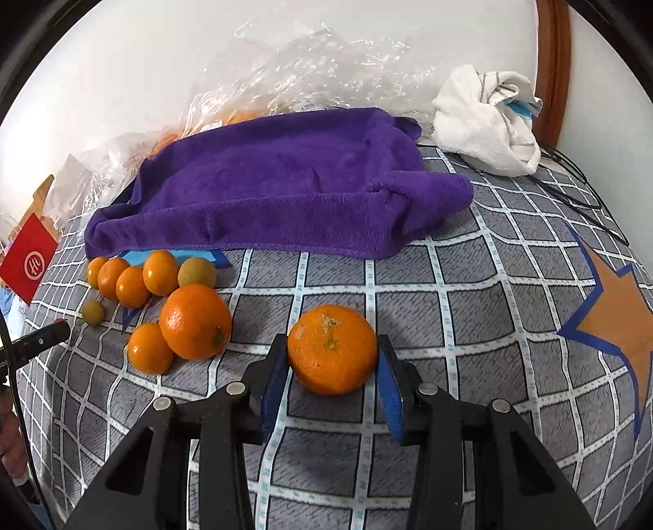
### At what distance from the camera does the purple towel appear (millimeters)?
213

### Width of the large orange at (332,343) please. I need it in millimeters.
38

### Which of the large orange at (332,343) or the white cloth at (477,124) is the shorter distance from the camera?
large orange

